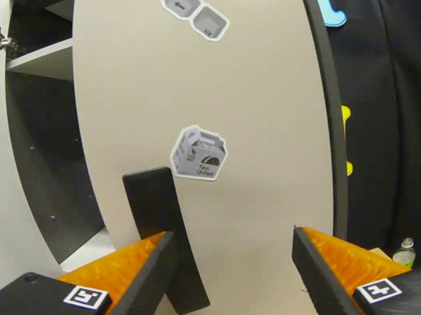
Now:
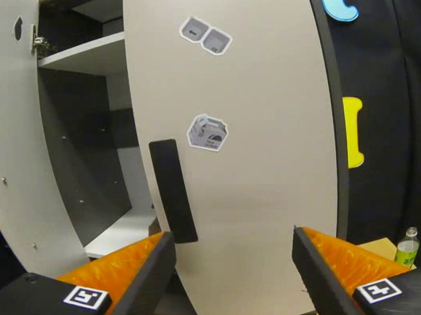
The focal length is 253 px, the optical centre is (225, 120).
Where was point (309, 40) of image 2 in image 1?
[303, 34]
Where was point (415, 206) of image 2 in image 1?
[406, 214]
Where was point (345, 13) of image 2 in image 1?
[332, 18]
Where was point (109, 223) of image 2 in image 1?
[82, 241]
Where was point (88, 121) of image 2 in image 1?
[59, 130]
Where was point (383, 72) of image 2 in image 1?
[371, 79]
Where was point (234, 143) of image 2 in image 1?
[219, 159]
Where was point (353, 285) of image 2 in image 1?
on the gripper
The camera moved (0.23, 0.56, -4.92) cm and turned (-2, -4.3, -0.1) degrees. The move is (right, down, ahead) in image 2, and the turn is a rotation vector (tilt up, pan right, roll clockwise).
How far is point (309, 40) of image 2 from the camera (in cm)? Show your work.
In image 1: (303, 34)
Lens distortion: too large to triangulate
Depth ≈ 31.0 cm
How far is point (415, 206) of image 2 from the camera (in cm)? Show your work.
In image 1: (406, 214)
Lens distortion: too large to triangulate
Depth ≈ 87.1 cm
